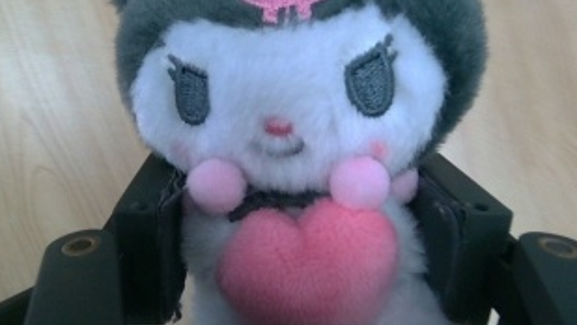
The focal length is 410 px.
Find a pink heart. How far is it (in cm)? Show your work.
Position in the image: (307, 269)
Edge pixels: (229, 245), (386, 293)
Size in pixels = √((386 − 229)² + (293 − 245)²) = 164 px
Actual size ≈ 2.8 cm
Depth = focal length × actual size / size in pixels = 410 × 2.8 / 164 = 7.0 cm
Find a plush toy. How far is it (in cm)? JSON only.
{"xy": [301, 55], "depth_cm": 6.7}
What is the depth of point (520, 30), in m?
0.201
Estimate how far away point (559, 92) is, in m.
0.200
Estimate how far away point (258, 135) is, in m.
0.070
